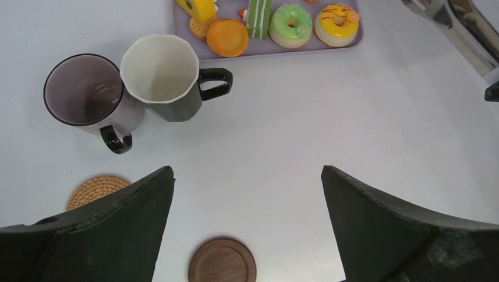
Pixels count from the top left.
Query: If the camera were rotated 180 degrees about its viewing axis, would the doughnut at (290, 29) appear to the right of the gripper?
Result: no
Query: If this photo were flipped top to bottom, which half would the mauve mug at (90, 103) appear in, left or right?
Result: left
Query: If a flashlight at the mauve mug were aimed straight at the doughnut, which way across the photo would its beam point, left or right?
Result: right
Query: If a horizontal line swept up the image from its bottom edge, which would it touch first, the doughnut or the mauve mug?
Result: the mauve mug
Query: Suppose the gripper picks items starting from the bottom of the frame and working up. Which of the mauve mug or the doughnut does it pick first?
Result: the mauve mug
